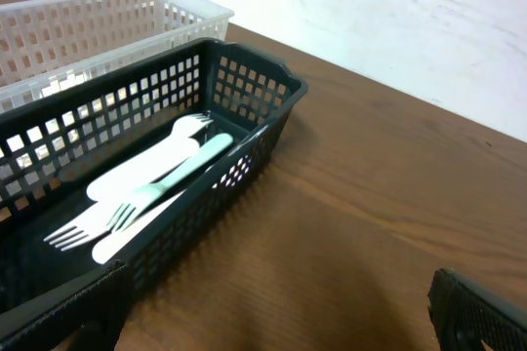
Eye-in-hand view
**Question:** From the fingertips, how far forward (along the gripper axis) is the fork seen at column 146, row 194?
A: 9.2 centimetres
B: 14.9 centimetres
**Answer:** B

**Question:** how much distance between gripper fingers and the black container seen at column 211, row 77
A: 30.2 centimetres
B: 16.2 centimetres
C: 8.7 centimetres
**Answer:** A

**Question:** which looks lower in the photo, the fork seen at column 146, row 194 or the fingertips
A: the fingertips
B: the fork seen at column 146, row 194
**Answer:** A

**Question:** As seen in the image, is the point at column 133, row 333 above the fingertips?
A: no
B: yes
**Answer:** A

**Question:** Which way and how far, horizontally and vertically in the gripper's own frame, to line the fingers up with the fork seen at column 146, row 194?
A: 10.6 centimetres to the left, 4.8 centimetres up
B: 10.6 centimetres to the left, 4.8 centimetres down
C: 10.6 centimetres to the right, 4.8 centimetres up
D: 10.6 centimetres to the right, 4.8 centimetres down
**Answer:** B

